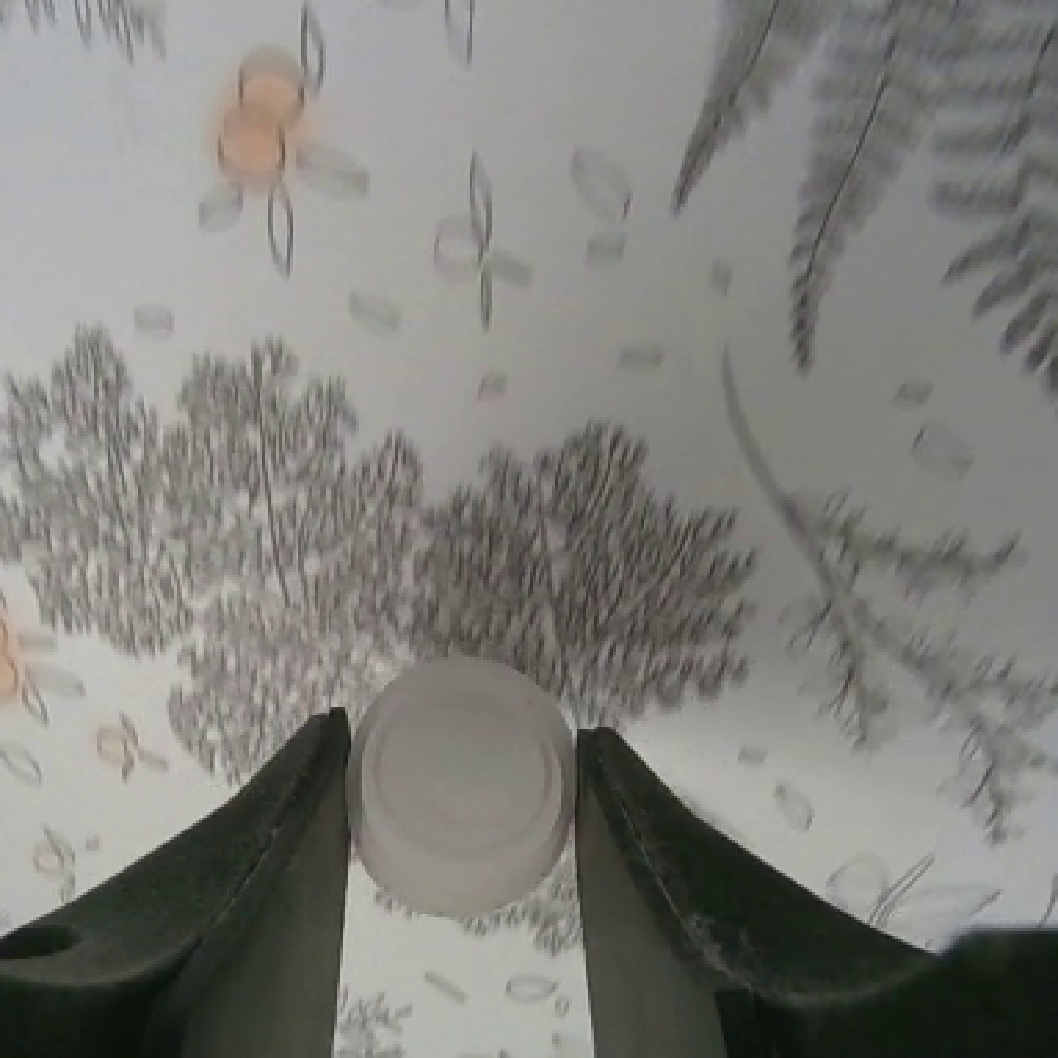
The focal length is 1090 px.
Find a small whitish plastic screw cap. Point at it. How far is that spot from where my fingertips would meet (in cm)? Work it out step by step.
Where the fingertips would meet: at (465, 743), depth ≈ 14.9 cm
Small whitish plastic screw cap: at (462, 758), depth ≈ 14.6 cm
Ahead = object depth - fingertip depth = 14.6 - 14.9 = -0.3 cm
Right of the fingertips ≈ 0.0 cm
Down from the fingertips ≈ 0.2 cm
Total distance = √(ahead² + right² + down²) = √((-0.3)² + 0.0² + 0.2²) = 0.4 cm
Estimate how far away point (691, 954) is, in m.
0.072
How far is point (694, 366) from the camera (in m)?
0.152
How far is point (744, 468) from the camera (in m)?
0.156
